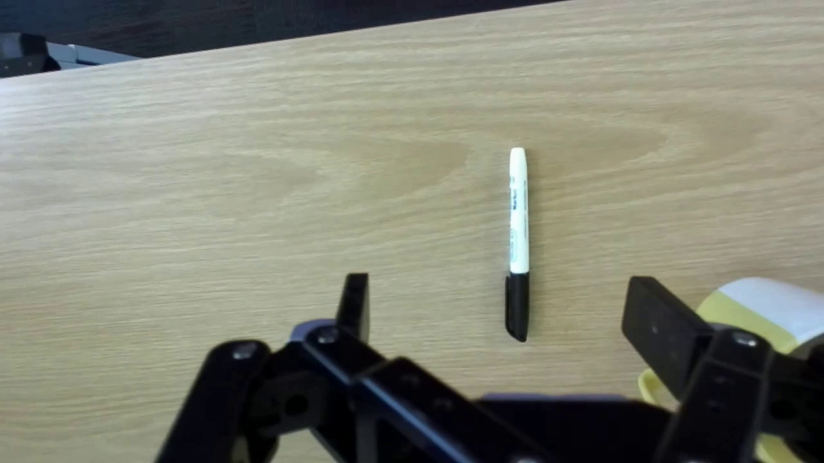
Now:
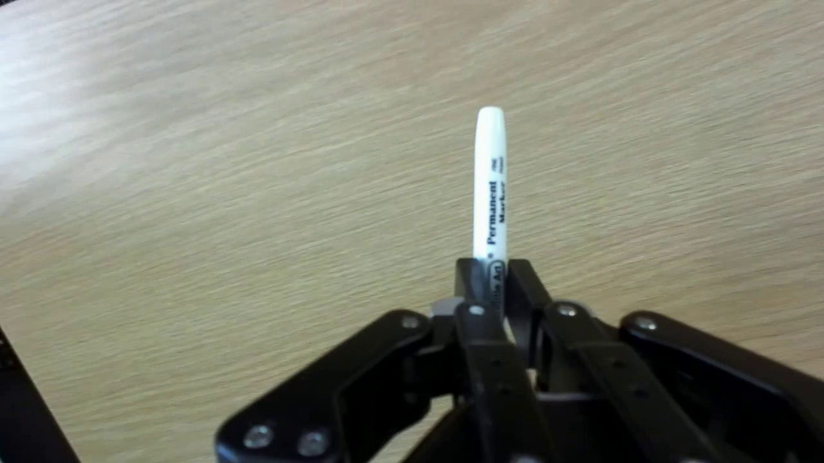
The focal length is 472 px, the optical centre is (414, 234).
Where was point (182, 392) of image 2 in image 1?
[22, 414]
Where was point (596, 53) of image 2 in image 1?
[377, 226]
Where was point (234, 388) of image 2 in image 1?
[66, 419]
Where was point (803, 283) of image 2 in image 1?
hidden
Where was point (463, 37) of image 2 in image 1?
[279, 193]
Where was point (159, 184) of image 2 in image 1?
[28, 247]
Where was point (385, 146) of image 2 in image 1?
[211, 258]
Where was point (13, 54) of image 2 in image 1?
out of view
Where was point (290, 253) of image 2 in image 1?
[126, 322]
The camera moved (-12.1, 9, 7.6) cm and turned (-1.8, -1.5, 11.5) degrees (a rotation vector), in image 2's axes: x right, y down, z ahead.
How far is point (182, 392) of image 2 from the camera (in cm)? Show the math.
In image 1: (22, 414)
Lens distortion: small
Corrected for the turn = (22, 414) rotated by (1.8, 1.5, -11.5) degrees = (88, 464)
Shift in x = 88 - 182 = -94 px
Pixels from centre = 88 - 414 = -326 px
Depth = (focal length * move right - pixels from centre * move ahead) / shift = (472 * (-12.1) - (-326) * 7.6) / (-94) = (-5711.2 - (-2477.6)) / (-94) = -3233.6 / (-94) = 34.4 cm
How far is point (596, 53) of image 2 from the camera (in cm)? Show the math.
In image 1: (377, 226)
Lens distortion: small
Corrected for the turn = (377, 226) rotated by (1.8, 1.5, -11.5) degrees = (387, 218)
Shift in x = 387 - 596 = -209 px
Pixels from centre = 387 - 414 = -27 px
Depth = (focal length * move right - pixels from centre * move ahead) / shift = (472 * (-12.1) - (-27) * 7.6) / (-209) = (-5711.2 - (-205.2)) / (-209) = -5506 / (-209) = 26.3 cm
